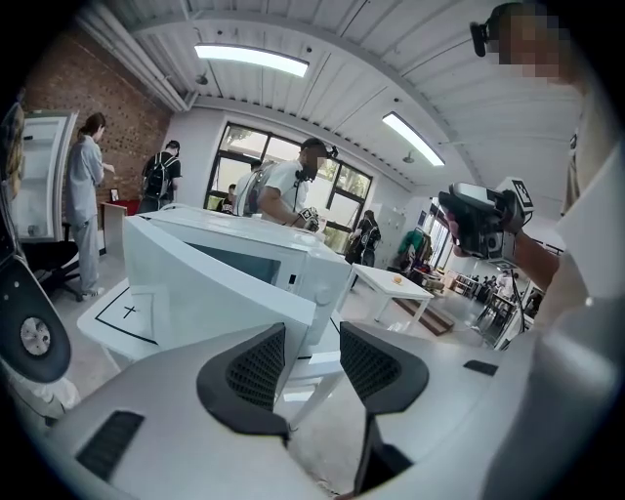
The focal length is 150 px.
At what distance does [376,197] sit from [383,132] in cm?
169.7

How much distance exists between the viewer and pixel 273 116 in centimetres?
217.4

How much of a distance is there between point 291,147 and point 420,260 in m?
4.560

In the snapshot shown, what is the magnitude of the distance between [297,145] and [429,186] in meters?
3.421

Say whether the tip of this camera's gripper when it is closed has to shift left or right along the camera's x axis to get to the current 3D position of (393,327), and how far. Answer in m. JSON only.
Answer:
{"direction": "right", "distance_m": 1.180}

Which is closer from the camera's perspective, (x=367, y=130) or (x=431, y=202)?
(x=367, y=130)

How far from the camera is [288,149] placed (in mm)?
2827

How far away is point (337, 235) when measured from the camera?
3.865m

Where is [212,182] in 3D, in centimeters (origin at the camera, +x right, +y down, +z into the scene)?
(-218.3, -144.8, 255.3)

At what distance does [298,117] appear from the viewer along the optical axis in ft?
7.523

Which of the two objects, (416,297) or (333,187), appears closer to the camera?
(416,297)

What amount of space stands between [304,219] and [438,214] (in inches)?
237.12

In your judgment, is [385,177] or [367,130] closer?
[367,130]

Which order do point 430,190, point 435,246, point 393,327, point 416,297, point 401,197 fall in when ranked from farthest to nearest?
point 435,246
point 401,197
point 430,190
point 393,327
point 416,297

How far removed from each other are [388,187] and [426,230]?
239.1 centimetres

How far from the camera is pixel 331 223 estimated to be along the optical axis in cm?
368.7

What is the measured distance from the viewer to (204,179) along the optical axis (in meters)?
2.348

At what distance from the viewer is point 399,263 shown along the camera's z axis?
162.86 inches

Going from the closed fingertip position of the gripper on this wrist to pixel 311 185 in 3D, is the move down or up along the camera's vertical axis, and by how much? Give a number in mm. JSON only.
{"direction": "up", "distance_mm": 1578}

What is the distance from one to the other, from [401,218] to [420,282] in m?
1.818

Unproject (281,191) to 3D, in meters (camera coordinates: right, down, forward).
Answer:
(-0.208, -0.352, 0.828)

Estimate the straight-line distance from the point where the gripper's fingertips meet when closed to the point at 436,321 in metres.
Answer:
3.447

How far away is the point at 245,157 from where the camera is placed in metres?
2.629

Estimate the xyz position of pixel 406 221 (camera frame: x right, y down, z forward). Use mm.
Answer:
(2696, -904, 4005)

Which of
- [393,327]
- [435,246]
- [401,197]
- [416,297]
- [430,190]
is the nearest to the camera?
[416,297]

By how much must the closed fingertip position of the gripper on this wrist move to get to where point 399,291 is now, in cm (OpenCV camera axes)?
(78.1, 33.1, 116.5)

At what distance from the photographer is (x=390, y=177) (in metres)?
3.315
